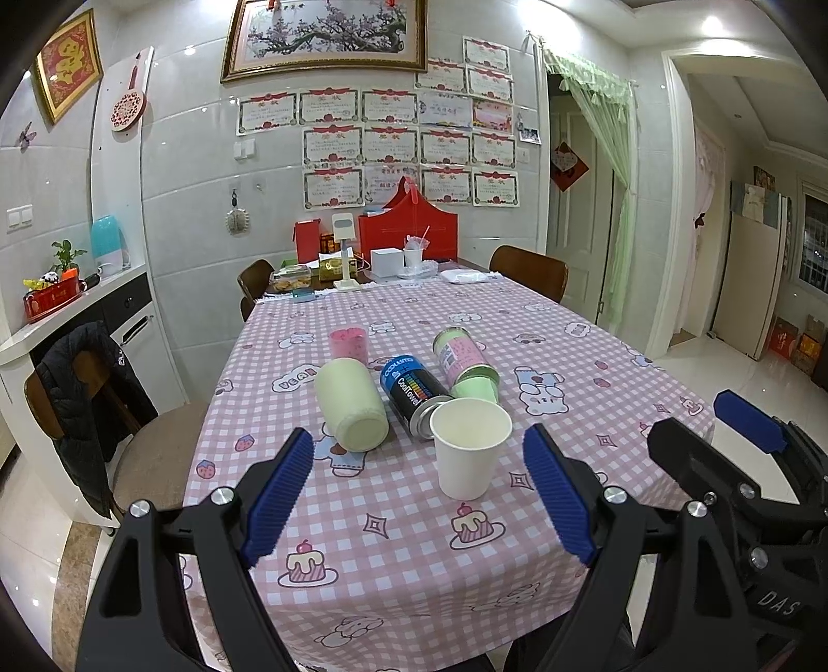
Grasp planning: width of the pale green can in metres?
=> 0.070 m
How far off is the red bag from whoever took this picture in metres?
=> 1.247 m
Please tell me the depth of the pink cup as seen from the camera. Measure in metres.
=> 0.482 m
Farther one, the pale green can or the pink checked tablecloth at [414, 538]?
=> The pale green can
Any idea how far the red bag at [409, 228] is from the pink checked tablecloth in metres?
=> 1.194 m
